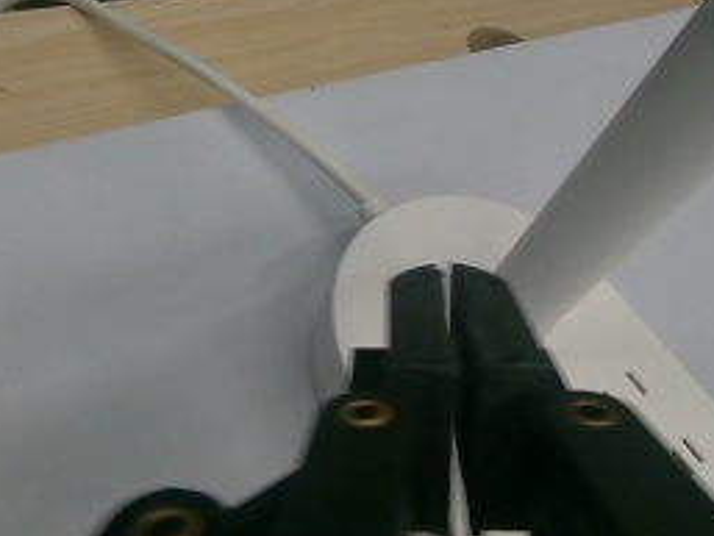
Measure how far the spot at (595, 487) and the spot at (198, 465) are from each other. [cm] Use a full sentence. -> The distance separating the spot at (595, 487) and the spot at (198, 465) is roughly 13.0 centimetres.
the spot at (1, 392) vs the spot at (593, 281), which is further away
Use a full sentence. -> Depth comparison of the spot at (1, 392) and the spot at (593, 281): the farther is the spot at (1, 392).
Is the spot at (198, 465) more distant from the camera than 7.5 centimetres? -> yes
